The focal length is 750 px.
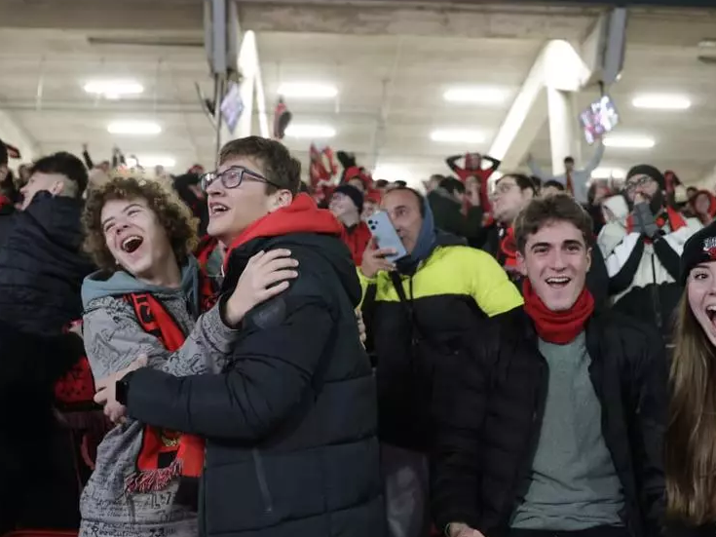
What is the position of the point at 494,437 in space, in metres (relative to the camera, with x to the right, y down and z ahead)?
(0.41, 0.51, 2.31)

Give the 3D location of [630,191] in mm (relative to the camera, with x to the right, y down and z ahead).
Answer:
(1910, -539, 5391)

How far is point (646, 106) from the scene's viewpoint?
15.5 m

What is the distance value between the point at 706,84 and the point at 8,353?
580 inches

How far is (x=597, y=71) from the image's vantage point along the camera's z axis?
1084cm

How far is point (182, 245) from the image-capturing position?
251 centimetres

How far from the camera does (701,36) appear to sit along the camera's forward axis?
37.2 feet

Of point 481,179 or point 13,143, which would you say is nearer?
point 481,179

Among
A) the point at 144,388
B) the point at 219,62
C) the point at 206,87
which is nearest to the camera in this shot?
the point at 144,388

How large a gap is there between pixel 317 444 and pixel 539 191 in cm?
430

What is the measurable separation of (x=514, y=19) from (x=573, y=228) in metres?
9.17

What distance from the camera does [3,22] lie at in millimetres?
10799

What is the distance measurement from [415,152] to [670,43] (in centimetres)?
808

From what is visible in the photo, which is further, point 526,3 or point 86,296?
point 526,3

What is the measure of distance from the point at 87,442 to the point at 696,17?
10796mm

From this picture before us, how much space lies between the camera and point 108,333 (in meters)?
2.06

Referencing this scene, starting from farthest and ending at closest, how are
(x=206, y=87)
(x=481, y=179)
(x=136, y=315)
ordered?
(x=206, y=87), (x=481, y=179), (x=136, y=315)

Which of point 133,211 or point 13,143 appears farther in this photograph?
point 13,143

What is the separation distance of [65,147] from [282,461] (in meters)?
19.1

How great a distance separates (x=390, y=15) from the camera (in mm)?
10677

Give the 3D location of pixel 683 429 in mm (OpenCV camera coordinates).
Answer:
(918, 455, 2170)

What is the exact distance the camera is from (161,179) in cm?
268

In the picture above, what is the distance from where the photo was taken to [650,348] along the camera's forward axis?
2405mm
